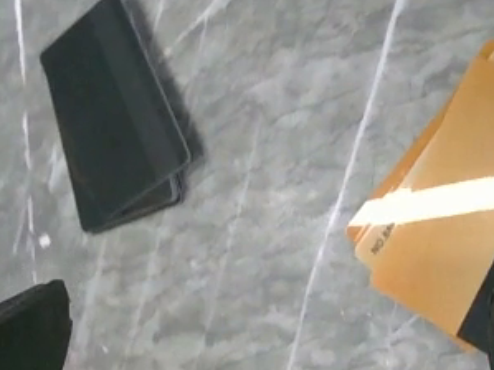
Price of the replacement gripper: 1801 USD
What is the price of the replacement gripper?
1801 USD

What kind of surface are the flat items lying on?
They are lying on a grey, marble-like surface with white streaks.

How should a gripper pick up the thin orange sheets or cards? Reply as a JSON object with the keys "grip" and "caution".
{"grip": "pinch gently at an edge", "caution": "avoid bending or creasing them"}

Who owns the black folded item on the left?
The photo can't show who owns it, so I can't tell.

